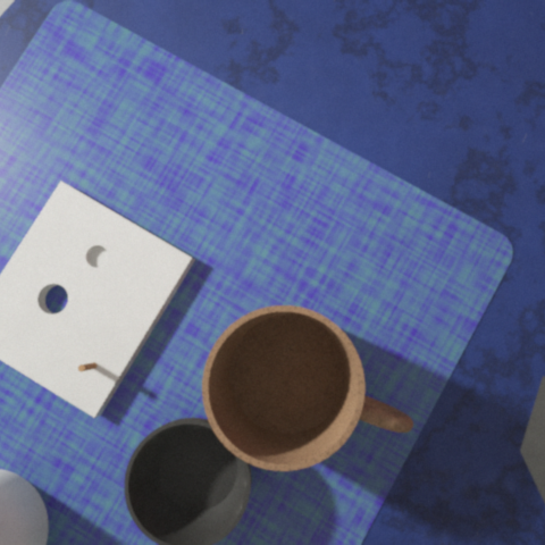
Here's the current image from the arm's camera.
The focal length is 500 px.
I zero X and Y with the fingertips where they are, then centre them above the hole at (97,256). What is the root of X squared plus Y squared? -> 157 mm
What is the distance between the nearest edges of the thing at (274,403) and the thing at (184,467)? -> 6 mm
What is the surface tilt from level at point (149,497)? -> 68°
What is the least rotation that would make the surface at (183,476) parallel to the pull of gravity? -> 90°
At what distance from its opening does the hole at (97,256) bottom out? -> 5 mm
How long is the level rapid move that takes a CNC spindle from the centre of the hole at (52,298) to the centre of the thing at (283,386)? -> 180 mm
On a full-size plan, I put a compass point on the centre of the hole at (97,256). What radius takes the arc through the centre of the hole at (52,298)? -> 44 mm
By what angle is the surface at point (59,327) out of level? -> 0°
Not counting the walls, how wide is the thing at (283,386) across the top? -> 86 mm
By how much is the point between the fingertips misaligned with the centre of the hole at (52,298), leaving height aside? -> 177 mm
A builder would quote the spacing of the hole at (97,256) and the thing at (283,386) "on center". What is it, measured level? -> 165 mm
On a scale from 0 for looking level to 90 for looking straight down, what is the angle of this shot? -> 83°
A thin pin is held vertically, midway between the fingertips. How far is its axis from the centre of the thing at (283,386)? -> 19 mm
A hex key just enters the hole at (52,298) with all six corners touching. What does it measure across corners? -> 23 mm
